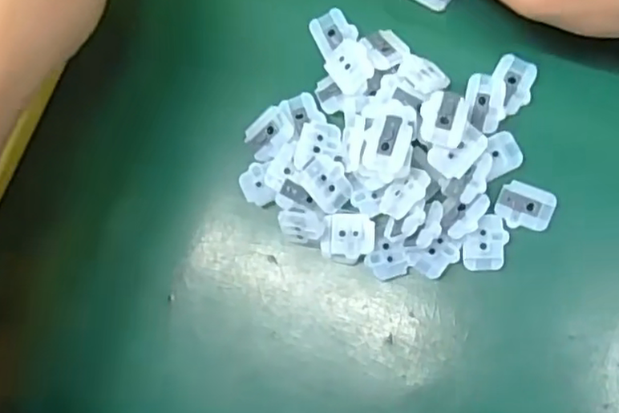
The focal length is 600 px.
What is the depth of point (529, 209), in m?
0.229
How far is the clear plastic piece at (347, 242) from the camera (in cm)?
23.7
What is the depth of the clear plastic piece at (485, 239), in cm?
23.0
